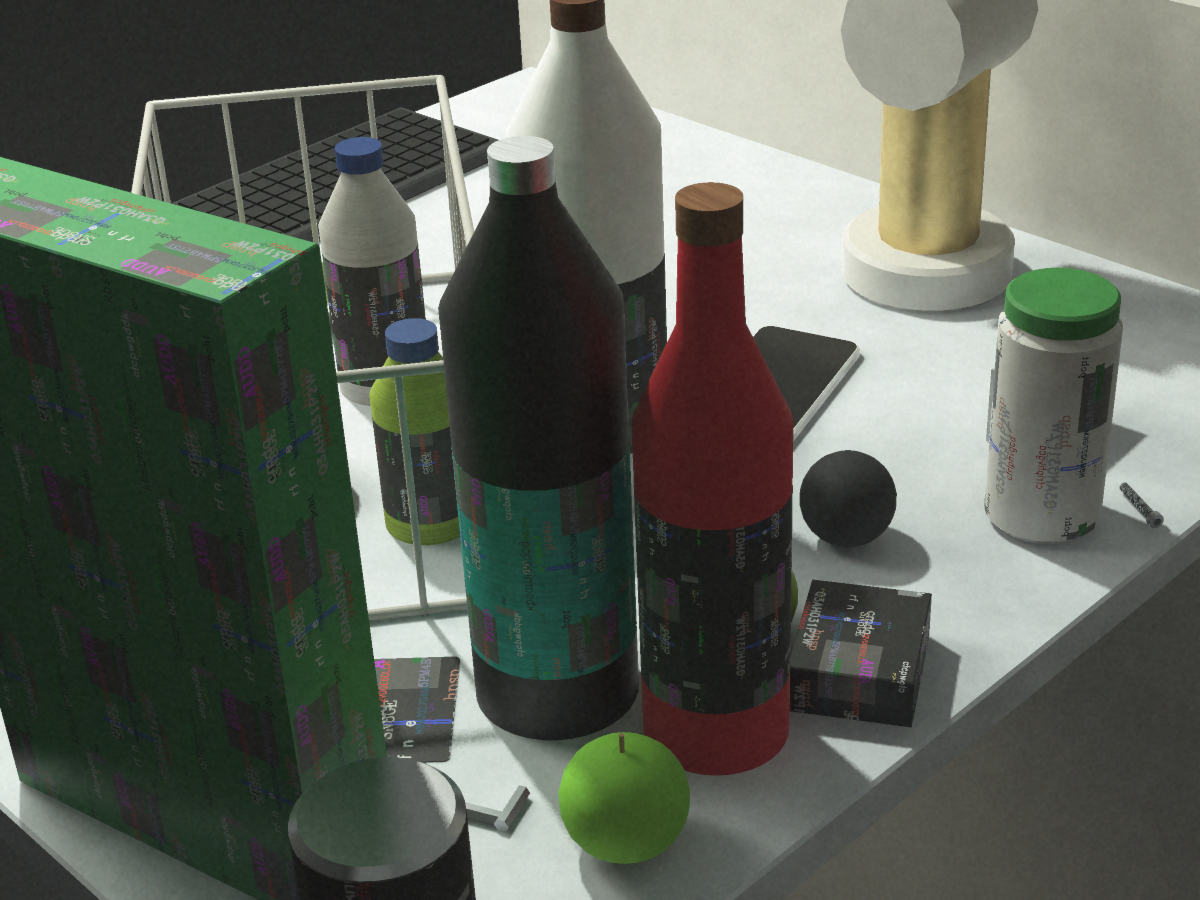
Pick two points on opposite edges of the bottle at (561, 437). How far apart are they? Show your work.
True size: about 8.5 cm
Endpoints: (451, 442), (628, 434)
Apparent size = sqrt((628 - 451)^2 + (442 - 434)^2) = 177 px
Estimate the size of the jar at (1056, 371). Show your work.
True size: about 15.9 cm
Endpoints: (1043, 543), (1064, 268)
Apparent size = sqrt((1064 - 1043)^2 + (543 - 268)^2) = 276 px
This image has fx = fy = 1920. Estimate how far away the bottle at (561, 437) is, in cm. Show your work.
Distance = focal length * true size / apparent size = 1920 * 8.5 / 177 = 92.2 cm
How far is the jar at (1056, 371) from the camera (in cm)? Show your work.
Distance = focal length * true size / apparent size = 1920 * 15.9 / 276 = 110.6 cm
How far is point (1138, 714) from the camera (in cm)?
159.5
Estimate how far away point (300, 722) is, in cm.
82.6
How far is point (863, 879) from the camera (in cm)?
196.2
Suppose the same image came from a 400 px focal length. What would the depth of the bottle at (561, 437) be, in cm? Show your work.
Distance = focal length * true size / apparent size = 400 * 8.5 / 177 = 19.2 cm
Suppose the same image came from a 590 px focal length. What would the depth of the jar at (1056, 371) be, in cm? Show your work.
Distance = focal length * true size / apparent size = 590 * 15.9 / 276 = 34.0 cm
